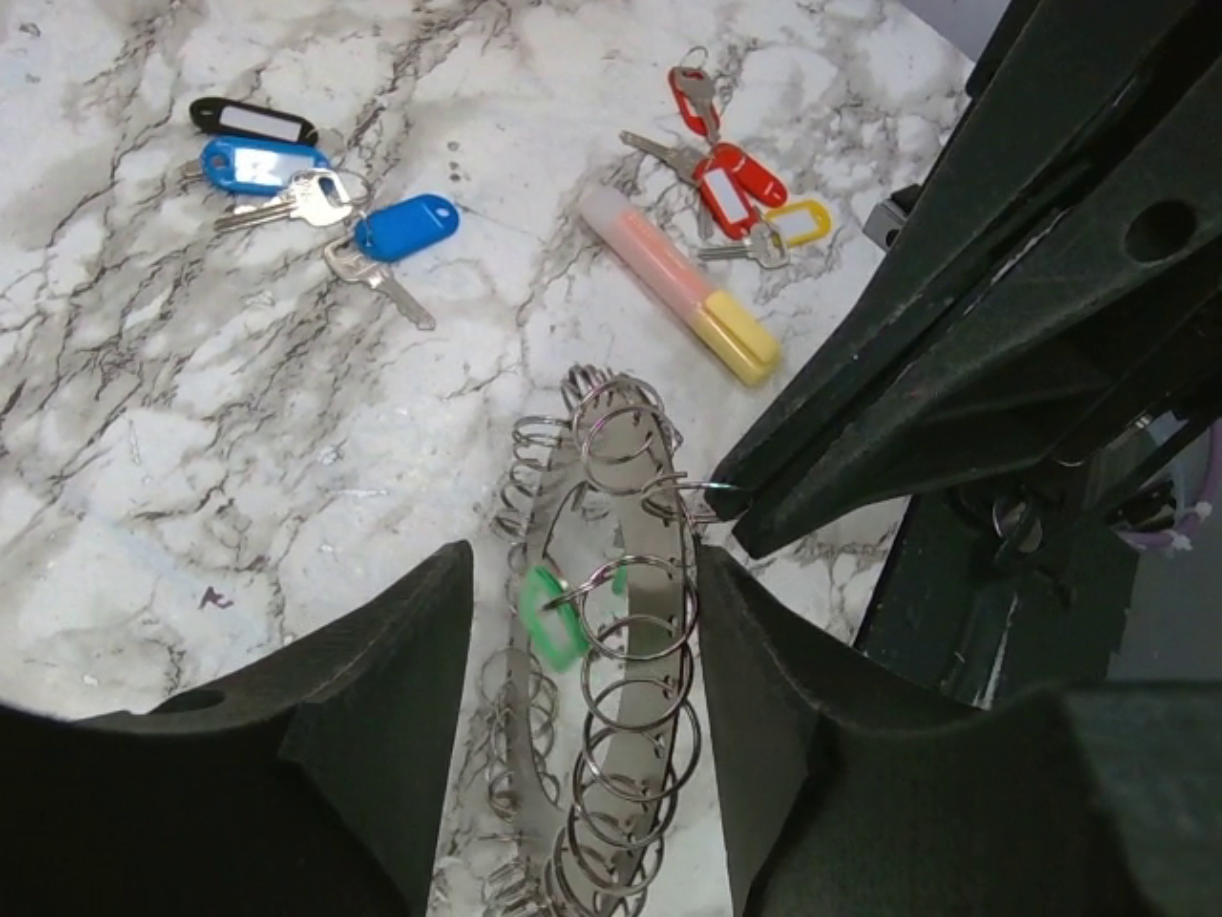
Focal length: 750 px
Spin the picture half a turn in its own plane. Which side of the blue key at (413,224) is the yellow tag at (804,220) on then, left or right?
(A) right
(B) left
B

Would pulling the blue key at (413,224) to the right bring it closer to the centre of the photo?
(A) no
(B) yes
B

